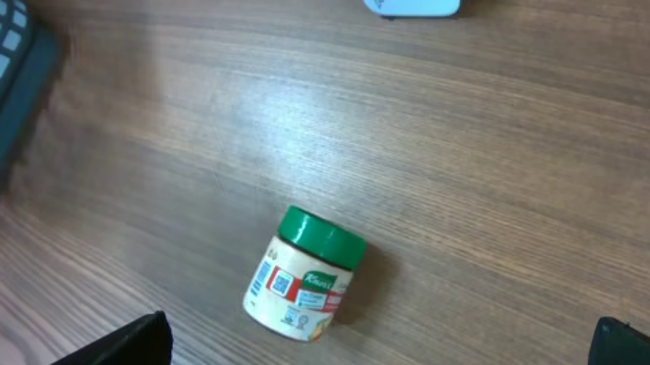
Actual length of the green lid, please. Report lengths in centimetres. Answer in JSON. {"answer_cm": 6.1}
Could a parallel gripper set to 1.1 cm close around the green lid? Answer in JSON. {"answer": false}
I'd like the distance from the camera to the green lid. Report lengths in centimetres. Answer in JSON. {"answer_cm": 30.2}
